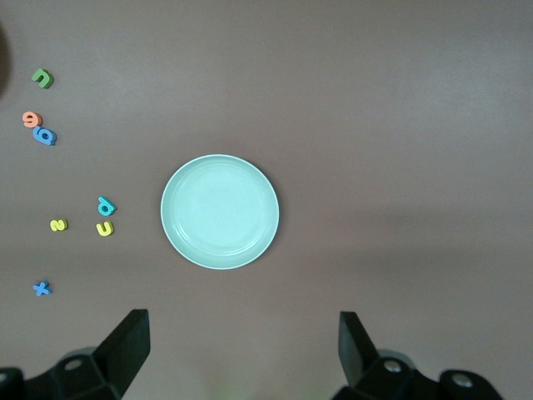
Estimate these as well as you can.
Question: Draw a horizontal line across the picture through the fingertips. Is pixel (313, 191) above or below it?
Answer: Above.

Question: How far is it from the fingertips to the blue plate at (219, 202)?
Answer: Roughly 0.404m.

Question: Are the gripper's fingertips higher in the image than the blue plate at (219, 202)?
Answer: No.

